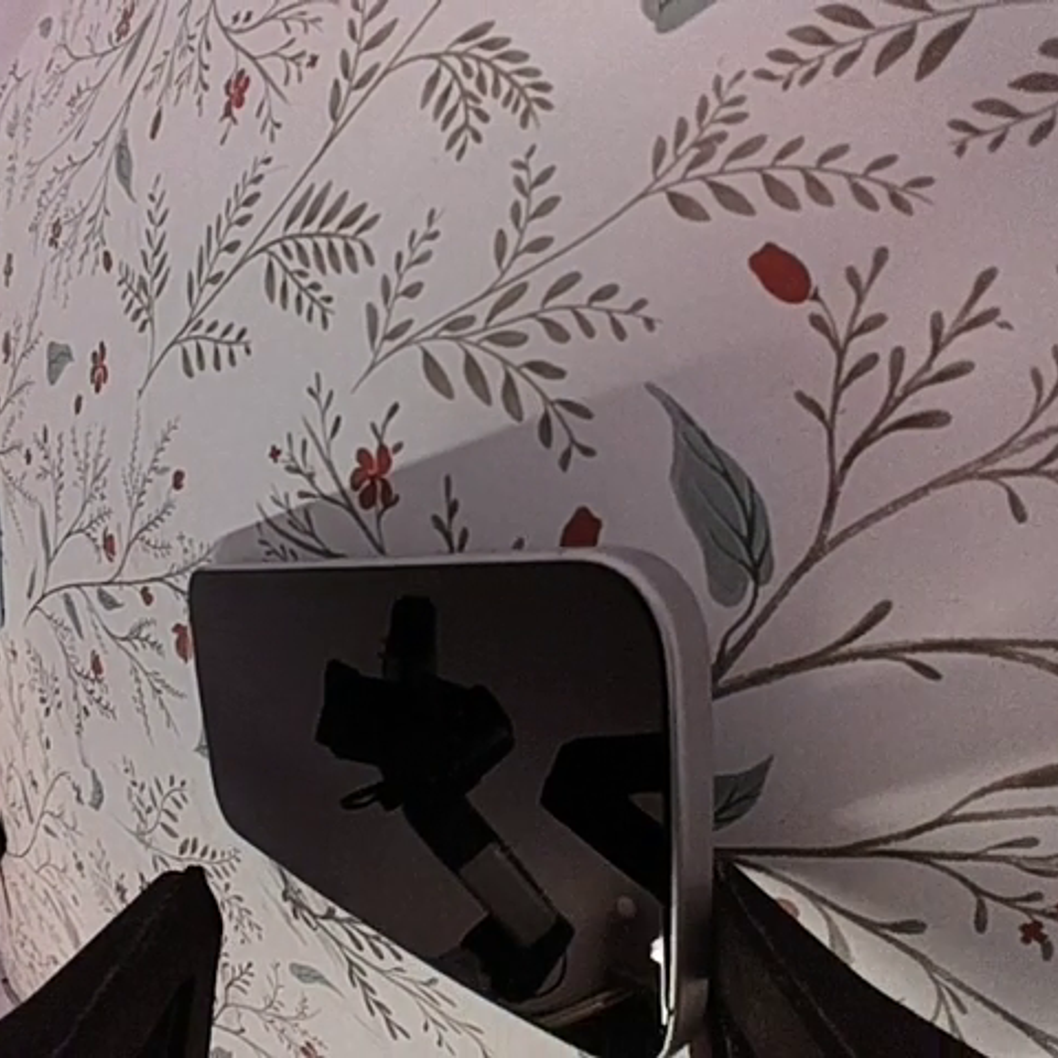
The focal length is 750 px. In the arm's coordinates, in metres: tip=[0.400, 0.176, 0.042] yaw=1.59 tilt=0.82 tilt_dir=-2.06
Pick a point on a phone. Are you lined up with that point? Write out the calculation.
Phone: at (461, 739)
Spot straight below the gripper: (519, 865)
Offset right in the image ≈ -0.013 m
Offset up in the image ≈ 0.017 m
Image right, in the arm's axes = (cos(yaw), sin(yaw)) = (cos(1.59), sin(1.59)) = (-0.019, 1.000)
Image up, in the arm's axes = (-sin(yaw), cos(yaw)) = (-1.000, -0.019)
Move = offset right × image right + offset up × image up = -0.013 × (-0.019, 1.000) + 0.017 × (-1.000, -0.019) = (-0.017, -0.013) m
Target = tip + move = (0.400, 0.176) + (-0.017, -0.013) = (0.383, 0.163) m
Distance to move = √((-0.017)² + (-0.013)²) = 0.021 m
Lined up (within 0.02 m)? 0.021 ≥ 0.02, so no
